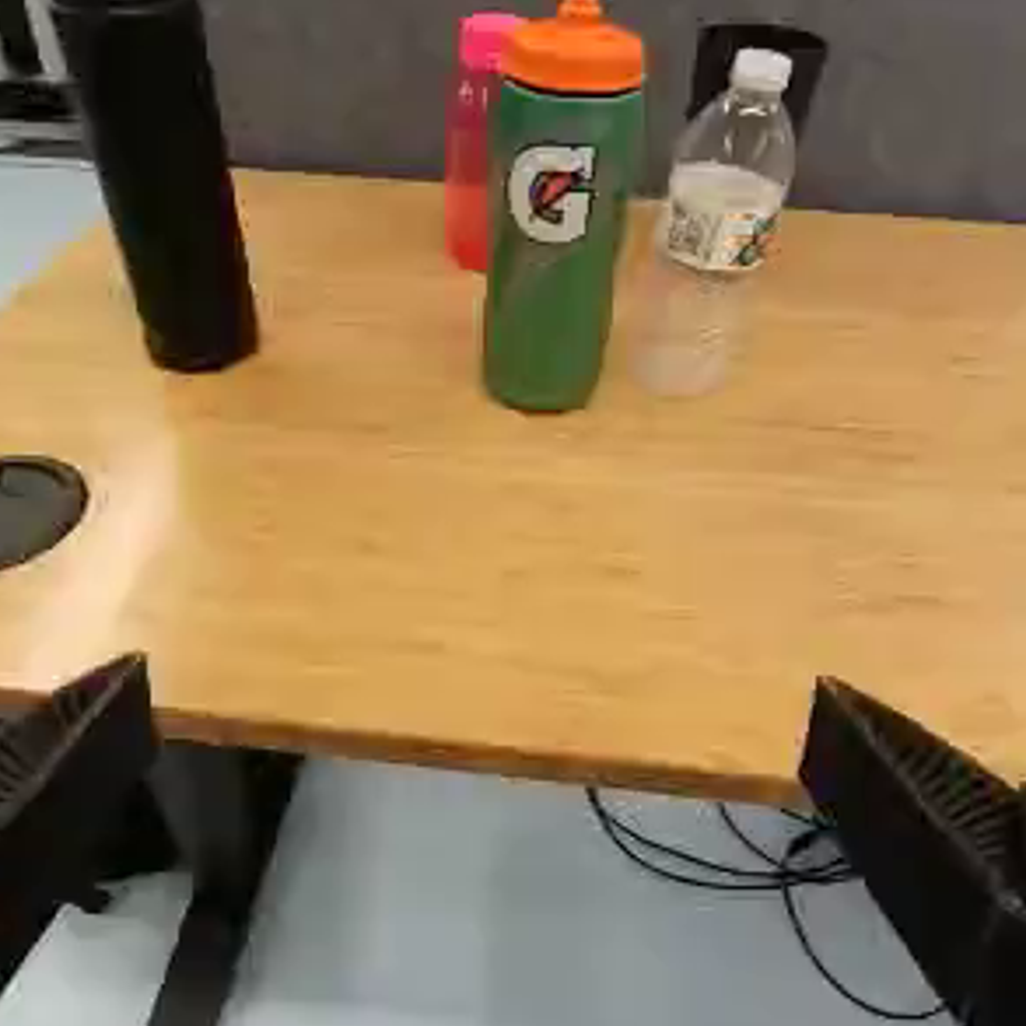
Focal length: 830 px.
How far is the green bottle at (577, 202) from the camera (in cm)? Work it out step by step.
Actual span ≈ 7.0 cm
Opposite edges: (490, 201), (626, 204)
Span in the image = √((626 − 490)² + (204 − 201)²) = 136 px
Distance = focal length × actual span ÷ span in the image = 830 × 7.0 ÷ 136 = 42.7 cm
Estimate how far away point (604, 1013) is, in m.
0.825
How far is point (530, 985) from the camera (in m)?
0.842
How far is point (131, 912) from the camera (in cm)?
88.2
